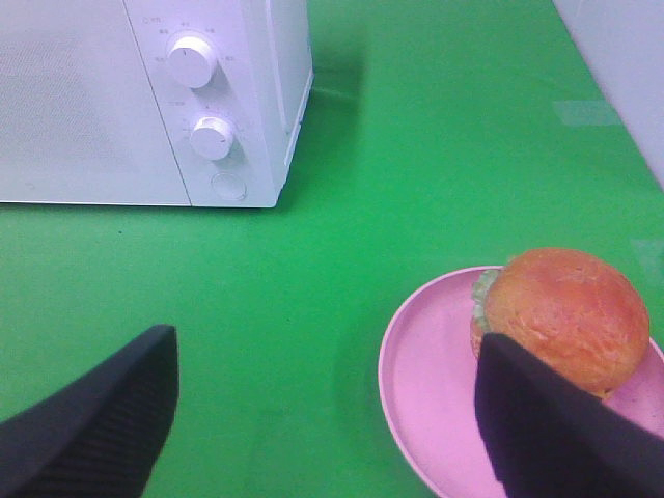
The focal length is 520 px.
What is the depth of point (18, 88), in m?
0.463
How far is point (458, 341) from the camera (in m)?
0.427
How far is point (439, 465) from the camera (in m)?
0.360
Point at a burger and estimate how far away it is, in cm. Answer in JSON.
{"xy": [561, 301], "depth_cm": 33.6}
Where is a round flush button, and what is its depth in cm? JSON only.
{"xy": [229, 186], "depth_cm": 52.2}
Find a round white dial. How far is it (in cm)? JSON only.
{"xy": [211, 139], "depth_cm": 46.4}
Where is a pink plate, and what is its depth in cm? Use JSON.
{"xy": [427, 363], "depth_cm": 41.3}
